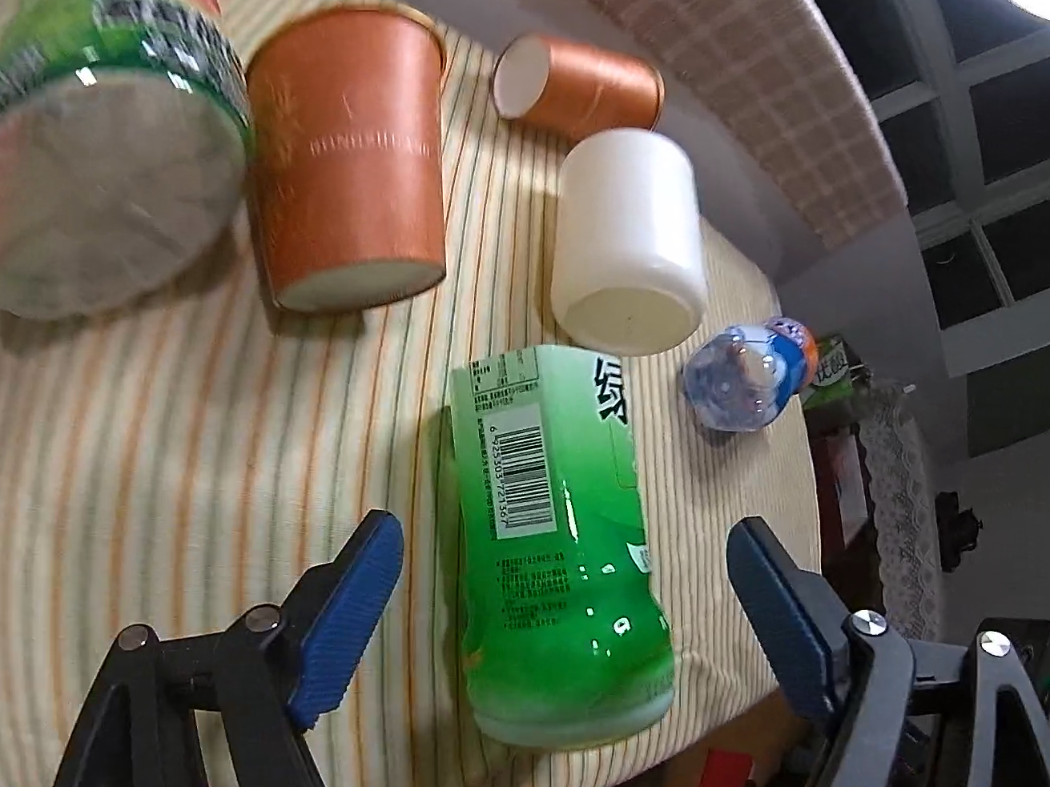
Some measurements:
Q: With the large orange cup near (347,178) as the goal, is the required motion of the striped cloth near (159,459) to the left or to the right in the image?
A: right
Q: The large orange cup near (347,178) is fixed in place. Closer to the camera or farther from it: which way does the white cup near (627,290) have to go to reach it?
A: closer
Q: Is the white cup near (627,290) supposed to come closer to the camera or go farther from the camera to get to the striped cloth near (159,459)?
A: closer
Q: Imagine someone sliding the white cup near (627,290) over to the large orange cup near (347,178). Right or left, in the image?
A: left
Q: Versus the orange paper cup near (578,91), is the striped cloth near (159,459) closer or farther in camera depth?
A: closer
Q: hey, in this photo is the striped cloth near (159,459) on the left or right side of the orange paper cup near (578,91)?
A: left
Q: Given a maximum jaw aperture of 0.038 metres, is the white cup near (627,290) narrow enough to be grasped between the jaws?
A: no
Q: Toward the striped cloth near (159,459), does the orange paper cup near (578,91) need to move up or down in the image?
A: down
